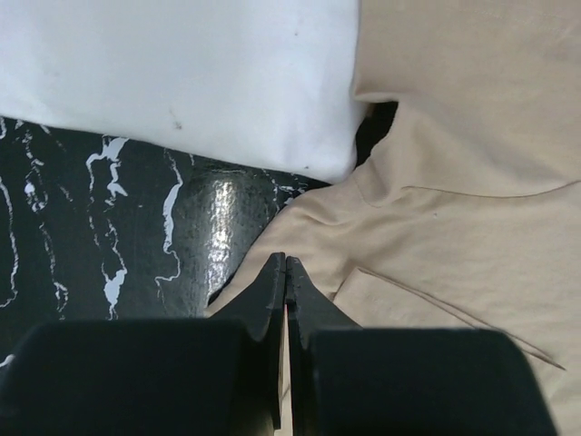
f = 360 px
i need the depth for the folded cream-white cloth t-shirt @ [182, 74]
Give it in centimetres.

about 19.1 centimetres

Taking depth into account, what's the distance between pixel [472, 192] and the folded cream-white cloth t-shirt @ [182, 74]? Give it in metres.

about 0.195 metres

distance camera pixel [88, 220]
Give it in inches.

about 9.3 inches

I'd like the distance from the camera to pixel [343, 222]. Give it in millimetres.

about 236 millimetres

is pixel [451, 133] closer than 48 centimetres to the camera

yes

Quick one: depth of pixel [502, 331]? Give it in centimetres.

about 25.5 centimetres

